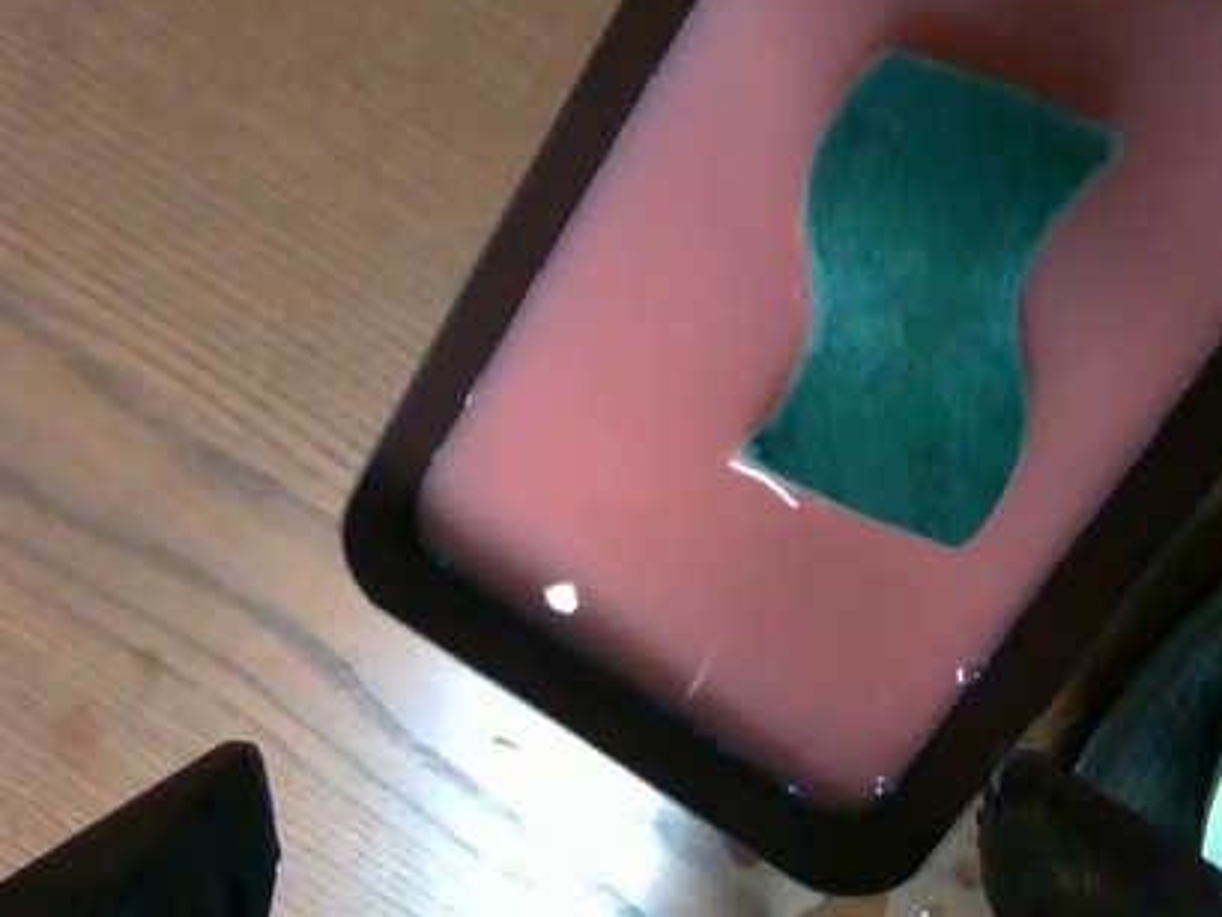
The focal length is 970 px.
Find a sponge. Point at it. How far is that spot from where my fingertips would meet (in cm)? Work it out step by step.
Where the fingertips would meet: at (620, 799), depth ≈ 9.5 cm
Sponge: at (957, 165), depth ≈ 24.0 cm
Ahead = object depth − fingertip depth = 24.0 − 9.5 = 14.5 cm
Right of the fingertips ≈ 8.2 cm
Down from the fingertips ≈ -10.6 cm
Total distance = √(ahead² + right² + down²) = √(14.5² + 8.2² + (-10.6)²) = 19.7 cm
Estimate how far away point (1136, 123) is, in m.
0.26
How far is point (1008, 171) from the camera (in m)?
0.24
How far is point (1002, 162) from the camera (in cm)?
23.9
